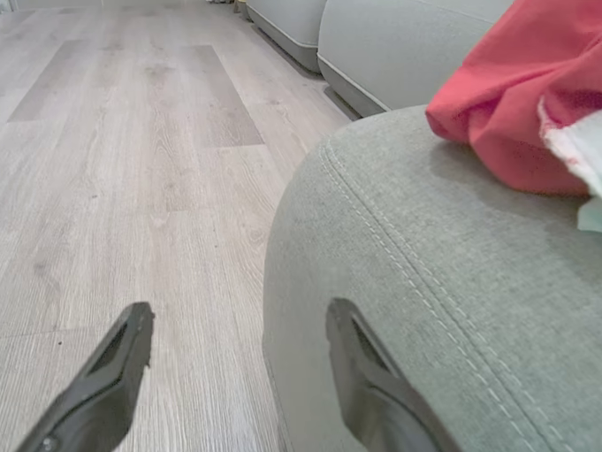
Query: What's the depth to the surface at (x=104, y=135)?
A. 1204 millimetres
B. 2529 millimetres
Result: A
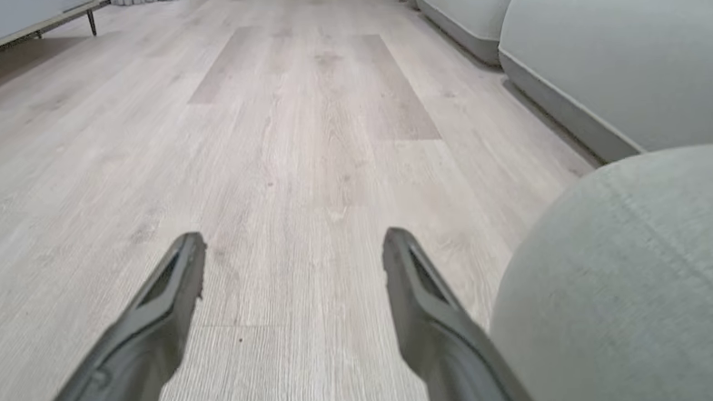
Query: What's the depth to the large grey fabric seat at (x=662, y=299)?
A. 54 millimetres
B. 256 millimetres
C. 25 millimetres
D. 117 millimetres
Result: B
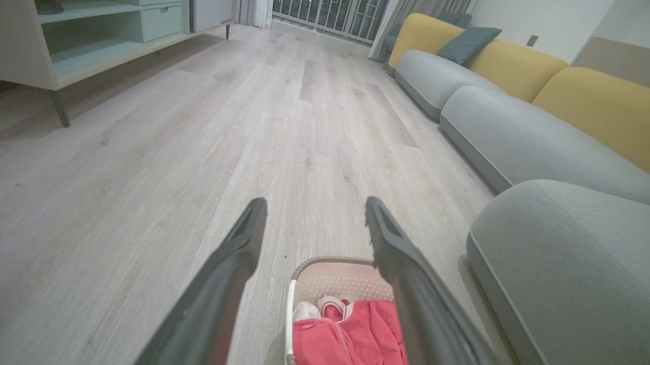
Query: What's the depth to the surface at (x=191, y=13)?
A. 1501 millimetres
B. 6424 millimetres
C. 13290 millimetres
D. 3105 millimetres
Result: A
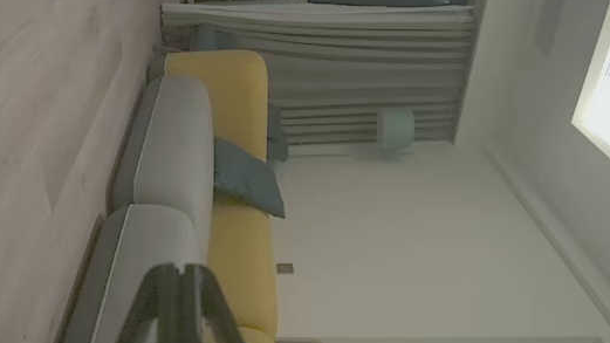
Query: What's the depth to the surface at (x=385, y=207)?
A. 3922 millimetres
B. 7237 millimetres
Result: A
